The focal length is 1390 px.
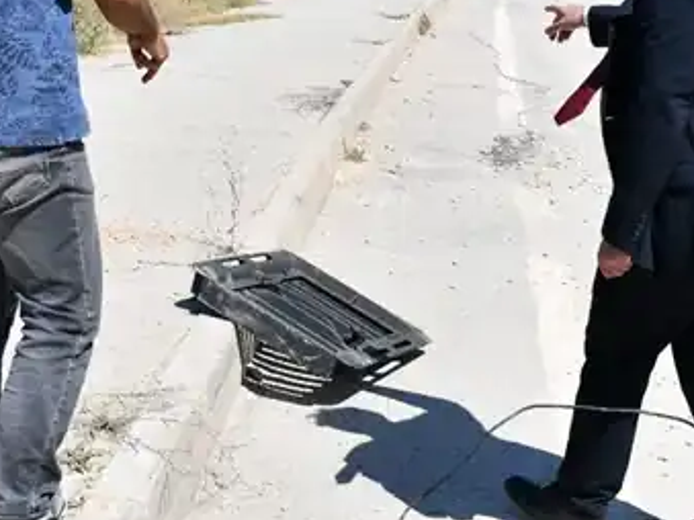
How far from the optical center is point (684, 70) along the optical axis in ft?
11.8

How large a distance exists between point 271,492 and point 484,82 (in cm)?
1043

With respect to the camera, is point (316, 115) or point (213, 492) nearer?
point (213, 492)

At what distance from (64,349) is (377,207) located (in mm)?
5230

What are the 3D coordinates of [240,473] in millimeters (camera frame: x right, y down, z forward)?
(-359, 722, 4704)

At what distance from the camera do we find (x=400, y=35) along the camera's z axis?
16856mm

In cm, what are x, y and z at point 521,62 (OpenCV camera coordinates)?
(206, -234, 1635)

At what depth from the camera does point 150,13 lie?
136 inches

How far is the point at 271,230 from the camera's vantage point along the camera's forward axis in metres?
7.19

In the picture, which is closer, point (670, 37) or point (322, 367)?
point (670, 37)

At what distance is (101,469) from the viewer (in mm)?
4143

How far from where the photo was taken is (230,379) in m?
5.26

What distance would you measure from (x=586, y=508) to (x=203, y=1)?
18012mm

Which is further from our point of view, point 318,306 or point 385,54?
point 385,54

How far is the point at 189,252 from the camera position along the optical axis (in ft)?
22.5

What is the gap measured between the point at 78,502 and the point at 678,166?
1890 mm

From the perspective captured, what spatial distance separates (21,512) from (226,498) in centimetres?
113

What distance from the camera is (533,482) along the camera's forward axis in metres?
4.43

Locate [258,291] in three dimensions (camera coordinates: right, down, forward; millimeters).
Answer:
(-353, 126, 5569)

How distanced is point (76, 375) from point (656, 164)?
1594 millimetres

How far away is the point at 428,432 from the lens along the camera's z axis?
16.6 feet

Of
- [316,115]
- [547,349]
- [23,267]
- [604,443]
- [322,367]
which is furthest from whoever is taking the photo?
[316,115]

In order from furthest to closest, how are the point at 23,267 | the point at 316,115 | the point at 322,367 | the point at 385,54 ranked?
the point at 385,54, the point at 316,115, the point at 322,367, the point at 23,267
